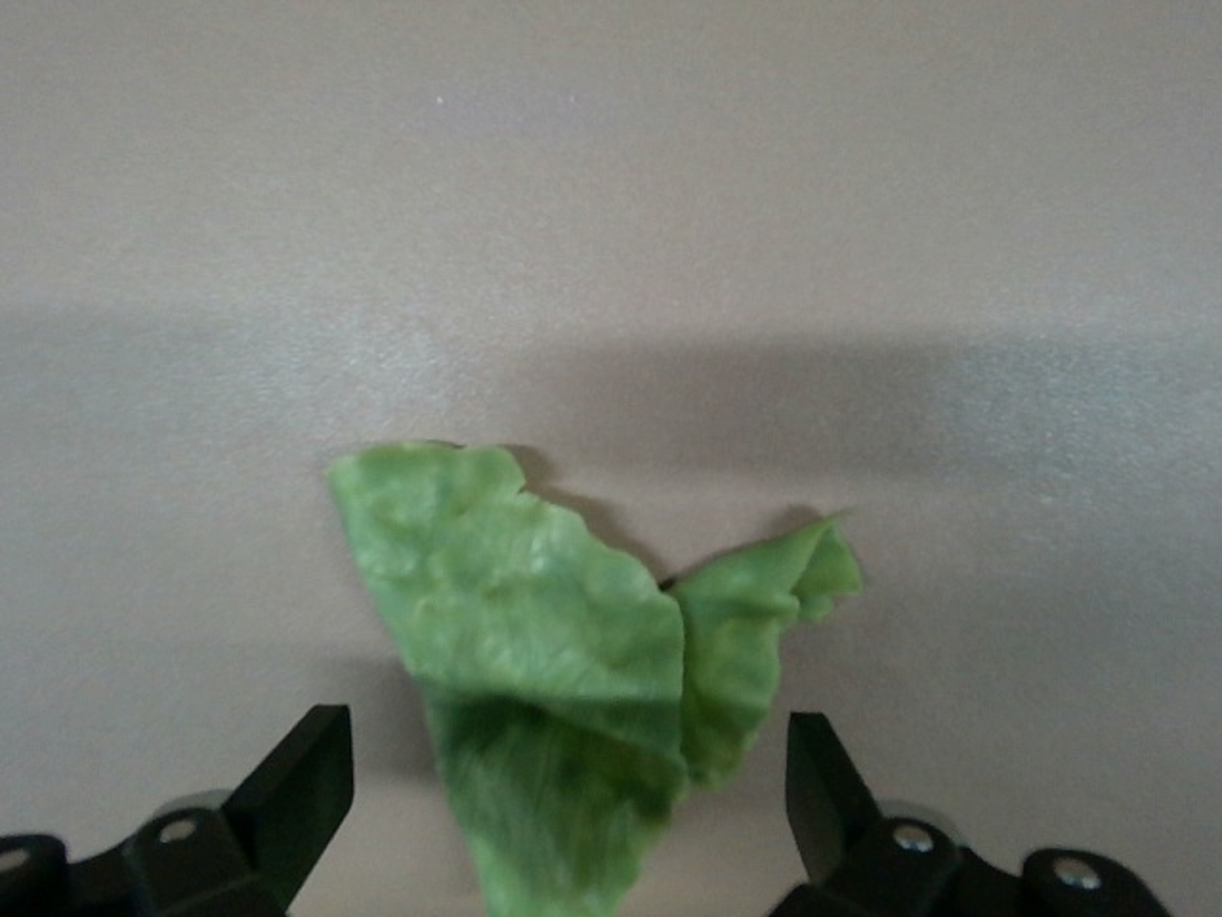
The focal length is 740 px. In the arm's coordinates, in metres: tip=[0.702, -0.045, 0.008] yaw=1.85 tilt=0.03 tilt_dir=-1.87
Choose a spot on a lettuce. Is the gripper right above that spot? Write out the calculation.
Lettuce: pixel (587, 692)
Where the gripper would land: (570, 746)
Error right in the image ~ 0.004 m
Error up in the image ~ 0.014 m
Image right, in the arm's axes = (cos(yaw), sin(yaw)) = (cos(1.85), sin(1.85)) = (-0.276, 0.961)
Image up, in the arm's axes = (-sin(yaw), cos(yaw)) = (-0.961, -0.276)
Move = error right * image right + error up * image up = 0.004 * (-0.276, 0.961) + 0.014 * (-0.961, -0.276) = (-0.015, 0.000) m
Goal = tip + move = (0.702, -0.045) + (-0.015, 0.000) = (0.687, -0.045) m
Distance to move = sqrt((-0.015)**2 + 0.000**2) = 0.015 m
Lined up (within 0.02 m)? 0.015 < 0.02, so yes
